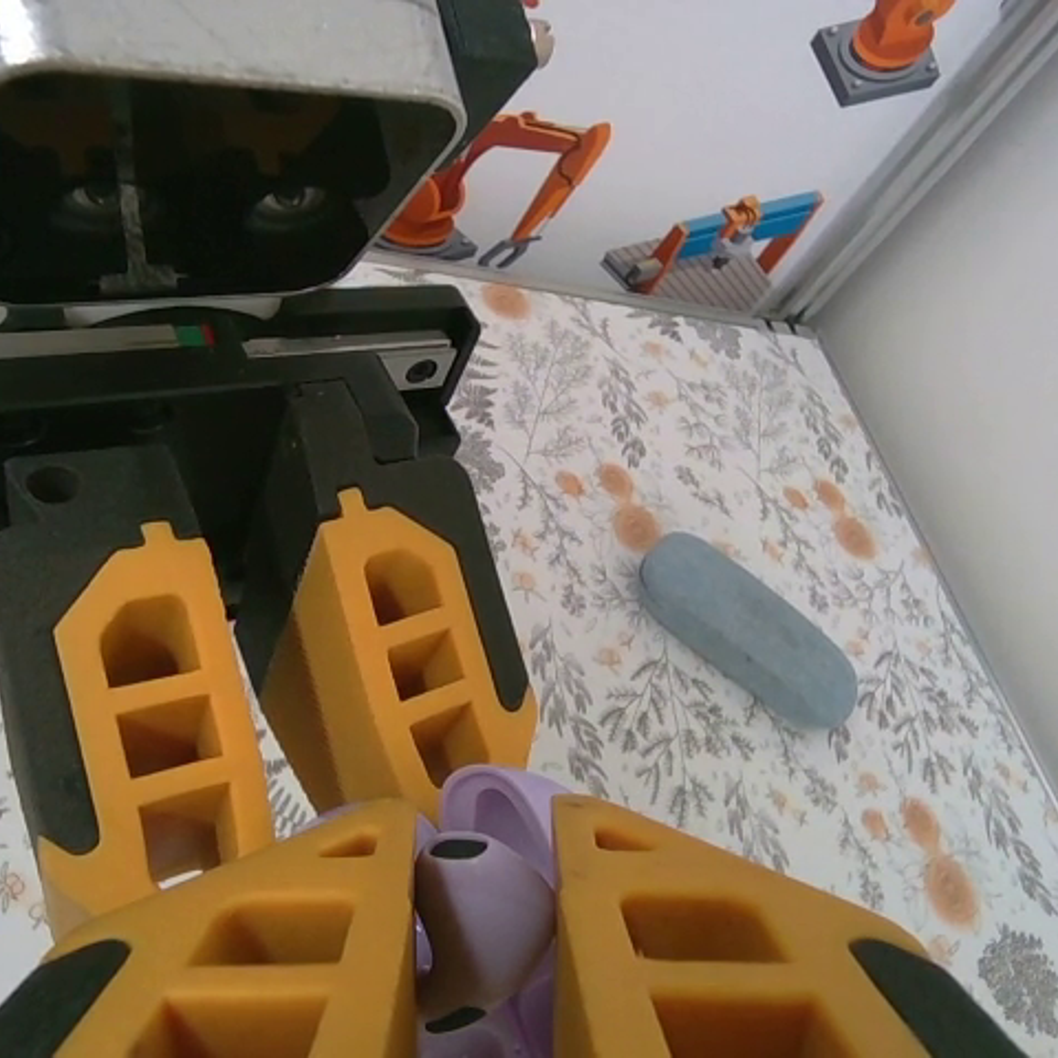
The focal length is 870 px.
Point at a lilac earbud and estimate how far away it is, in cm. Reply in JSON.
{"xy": [486, 904], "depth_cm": 8.5}
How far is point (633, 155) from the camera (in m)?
0.71
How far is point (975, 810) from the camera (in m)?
0.57
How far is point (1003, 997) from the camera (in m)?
0.50
